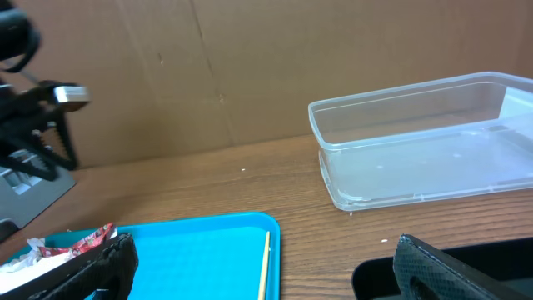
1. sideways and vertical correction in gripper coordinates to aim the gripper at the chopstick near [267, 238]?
right: 0.3cm, down: 18.0cm
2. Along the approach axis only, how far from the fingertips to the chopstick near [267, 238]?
19.8cm
